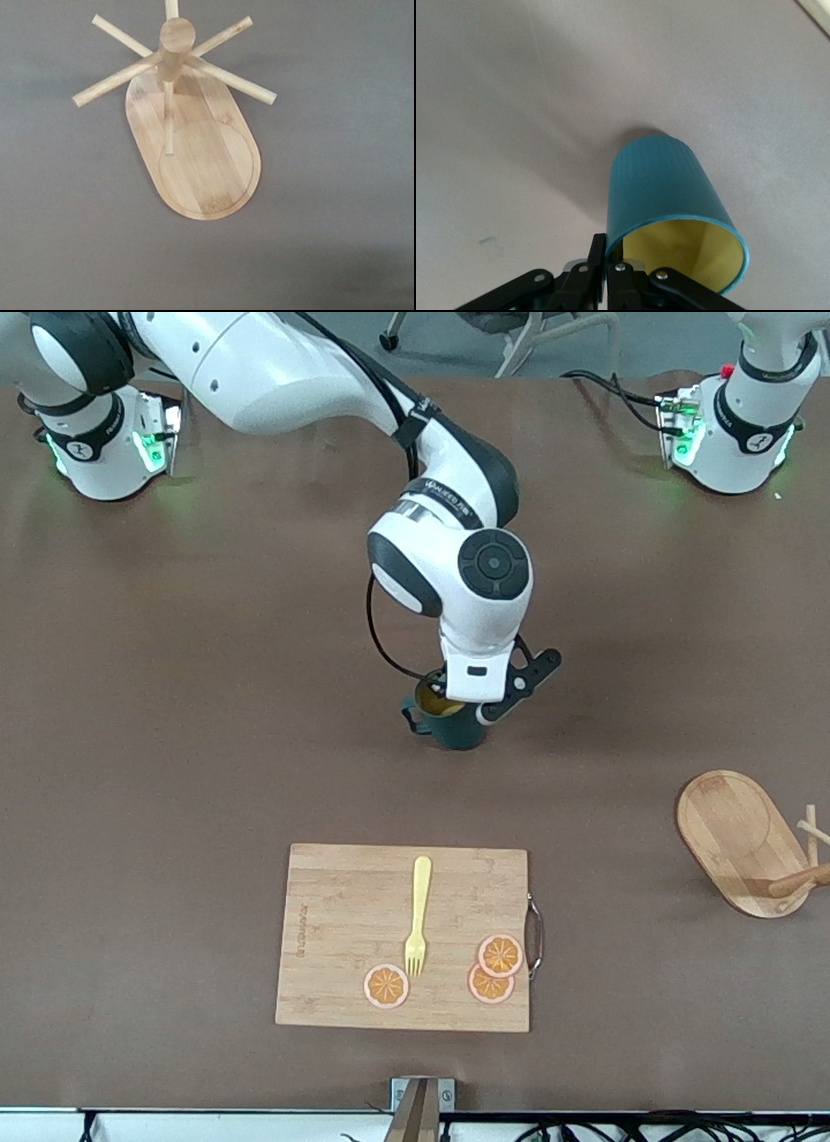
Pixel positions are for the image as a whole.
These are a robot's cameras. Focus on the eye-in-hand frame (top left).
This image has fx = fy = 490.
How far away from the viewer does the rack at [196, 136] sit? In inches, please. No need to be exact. 24 inches.
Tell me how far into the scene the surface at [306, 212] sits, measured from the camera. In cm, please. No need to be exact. 65 centimetres.
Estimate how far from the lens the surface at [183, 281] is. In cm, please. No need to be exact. 64 centimetres.
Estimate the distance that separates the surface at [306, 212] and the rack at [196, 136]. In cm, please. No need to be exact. 18 centimetres.
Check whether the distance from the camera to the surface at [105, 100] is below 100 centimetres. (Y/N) Y.
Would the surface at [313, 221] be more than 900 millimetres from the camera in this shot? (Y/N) N.
